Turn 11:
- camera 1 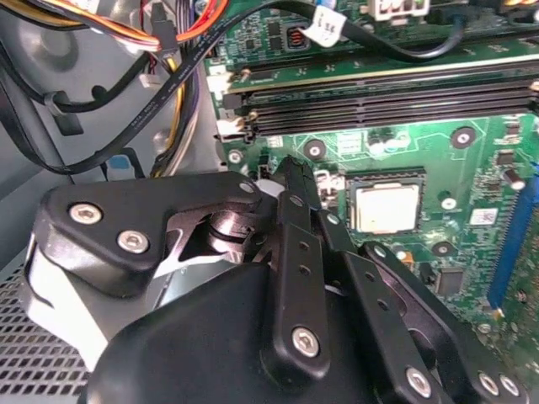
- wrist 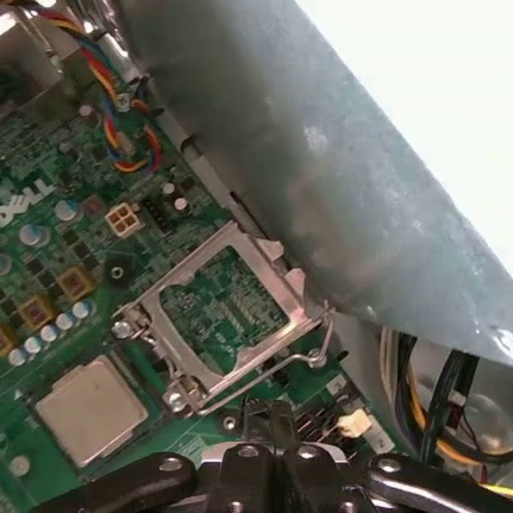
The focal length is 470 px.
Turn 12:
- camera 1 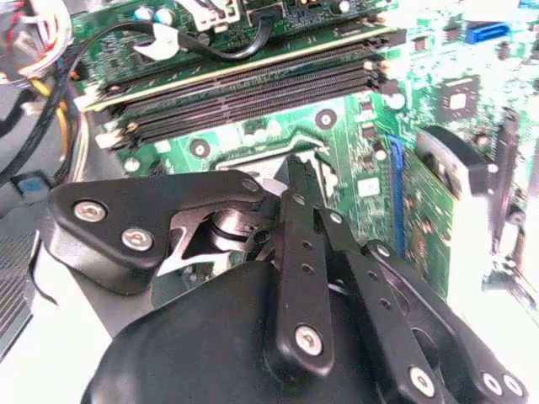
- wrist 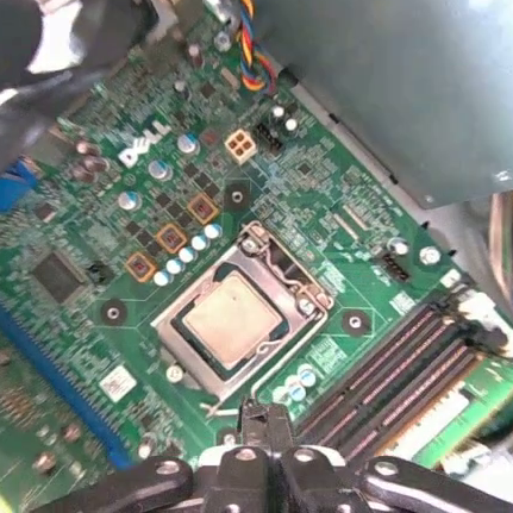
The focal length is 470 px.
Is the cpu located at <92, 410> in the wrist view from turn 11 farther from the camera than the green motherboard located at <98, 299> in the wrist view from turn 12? no
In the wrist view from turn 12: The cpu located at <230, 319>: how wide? 3.3 centimetres
